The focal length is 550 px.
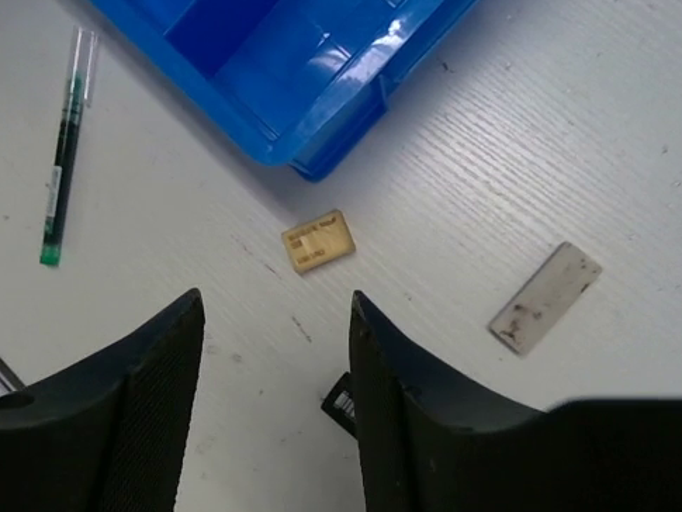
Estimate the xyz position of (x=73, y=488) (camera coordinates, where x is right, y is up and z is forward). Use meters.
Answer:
(-0.031, -0.027, 0.062)

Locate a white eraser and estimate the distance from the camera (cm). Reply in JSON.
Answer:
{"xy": [544, 298], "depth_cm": 26.3}

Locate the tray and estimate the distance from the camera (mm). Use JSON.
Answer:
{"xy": [312, 52], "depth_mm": 289}

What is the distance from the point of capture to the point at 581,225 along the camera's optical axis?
0.888 feet

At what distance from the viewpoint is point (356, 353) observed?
12.7cm

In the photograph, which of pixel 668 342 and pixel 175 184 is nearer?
pixel 668 342

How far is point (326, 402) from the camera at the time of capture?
0.280m

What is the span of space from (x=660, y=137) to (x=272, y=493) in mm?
262

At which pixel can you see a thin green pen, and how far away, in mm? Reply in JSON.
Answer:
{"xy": [63, 149], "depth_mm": 312}

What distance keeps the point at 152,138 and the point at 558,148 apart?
0.217m

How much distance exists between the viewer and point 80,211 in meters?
0.316

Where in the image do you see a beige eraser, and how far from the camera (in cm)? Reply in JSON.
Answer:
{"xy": [319, 244], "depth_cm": 27.9}

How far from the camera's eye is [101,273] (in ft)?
1.028

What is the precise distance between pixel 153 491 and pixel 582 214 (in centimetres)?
23.7

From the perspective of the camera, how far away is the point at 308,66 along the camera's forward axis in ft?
0.950

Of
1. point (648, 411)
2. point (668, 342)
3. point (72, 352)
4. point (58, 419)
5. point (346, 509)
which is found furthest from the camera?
point (72, 352)

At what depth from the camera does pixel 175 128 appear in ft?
1.004

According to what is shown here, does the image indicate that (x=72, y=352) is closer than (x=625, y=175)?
No

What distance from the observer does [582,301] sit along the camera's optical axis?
27.0 centimetres

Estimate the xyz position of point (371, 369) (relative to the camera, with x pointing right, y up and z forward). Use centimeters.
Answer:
(0.5, -2.0, 10.1)

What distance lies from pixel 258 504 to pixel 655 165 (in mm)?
262
